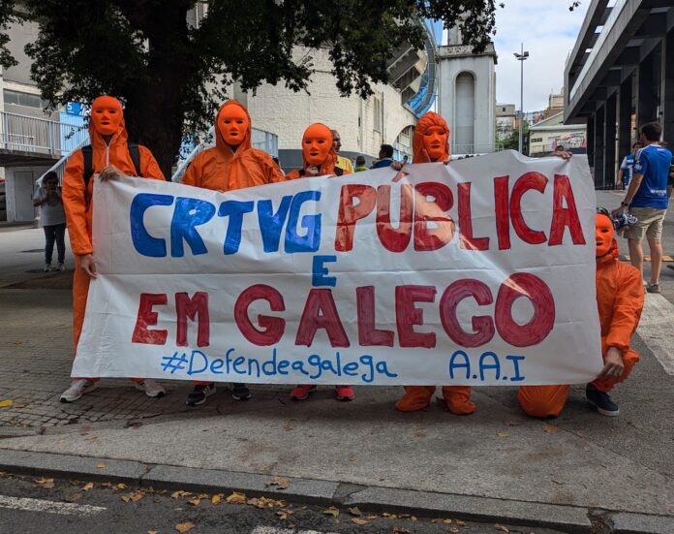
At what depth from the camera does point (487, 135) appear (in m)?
74.7

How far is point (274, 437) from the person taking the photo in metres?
3.97

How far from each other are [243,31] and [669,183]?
595 cm

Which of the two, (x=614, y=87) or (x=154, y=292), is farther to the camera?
(x=614, y=87)

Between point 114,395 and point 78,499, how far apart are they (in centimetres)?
156

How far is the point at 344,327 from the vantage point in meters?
4.10

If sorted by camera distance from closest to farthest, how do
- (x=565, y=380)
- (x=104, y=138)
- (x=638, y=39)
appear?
(x=565, y=380) → (x=104, y=138) → (x=638, y=39)

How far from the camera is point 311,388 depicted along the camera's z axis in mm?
4734

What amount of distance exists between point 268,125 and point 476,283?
25694 mm

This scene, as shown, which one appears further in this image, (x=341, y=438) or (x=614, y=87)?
(x=614, y=87)

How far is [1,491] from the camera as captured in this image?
345 centimetres

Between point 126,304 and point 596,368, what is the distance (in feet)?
9.96

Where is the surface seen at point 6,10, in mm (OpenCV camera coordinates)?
(-4211, -3268, 8320)

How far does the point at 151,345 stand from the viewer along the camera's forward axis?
4.36m

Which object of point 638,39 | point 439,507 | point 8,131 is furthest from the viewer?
point 638,39

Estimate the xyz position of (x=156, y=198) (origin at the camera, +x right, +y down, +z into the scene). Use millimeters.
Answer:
(-1240, -472, 4488)

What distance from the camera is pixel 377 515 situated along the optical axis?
10.2ft

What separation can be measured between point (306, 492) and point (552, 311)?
1775 mm

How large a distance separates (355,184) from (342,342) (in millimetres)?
1015

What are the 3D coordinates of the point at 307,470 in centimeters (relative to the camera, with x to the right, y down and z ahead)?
(-16, 109, 351)

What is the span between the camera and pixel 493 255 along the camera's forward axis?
396cm

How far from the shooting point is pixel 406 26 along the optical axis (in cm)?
1015

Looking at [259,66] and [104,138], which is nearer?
[104,138]
